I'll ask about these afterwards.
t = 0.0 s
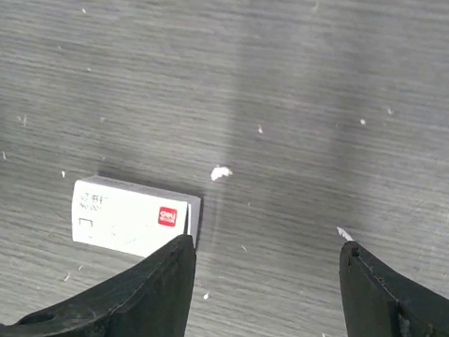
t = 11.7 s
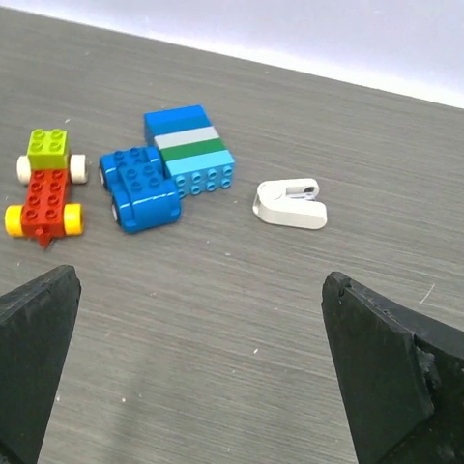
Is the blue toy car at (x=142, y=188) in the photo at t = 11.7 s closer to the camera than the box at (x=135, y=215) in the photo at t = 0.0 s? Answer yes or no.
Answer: No.
